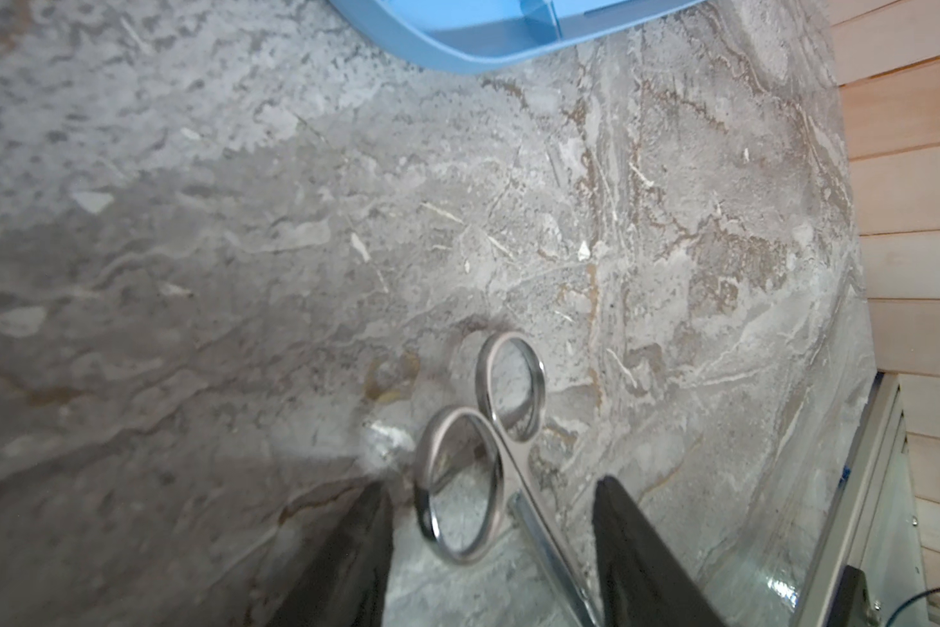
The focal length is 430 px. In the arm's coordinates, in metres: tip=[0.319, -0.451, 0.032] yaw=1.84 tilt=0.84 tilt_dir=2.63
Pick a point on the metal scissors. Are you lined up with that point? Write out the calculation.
Metal scissors: at (513, 488)
Spot straight below the gripper: (441, 480)
Error right in the picture ≈ 0.024 m
Error up in the picture ≈ -0.008 m
Picture right, in the arm's axes = (cos(yaw), sin(yaw)) = (cos(1.84), sin(1.84)) = (-0.266, 0.964)
Picture up, in the arm's axes = (-sin(yaw), cos(yaw)) = (-0.964, -0.266)
Move = error right · picture right + error up · picture up = 0.024 · (-0.266, 0.964) + (-0.008) · (-0.964, -0.266) = (0.001, 0.025) m
Target = tip + move = (0.319, -0.451) + (0.001, 0.025) = (0.320, -0.426) m
Distance to move = √(0.001² + 0.025²) = 0.025 m
Lined up (within 0.02 m)? 0.025 ≥ 0.02, so no
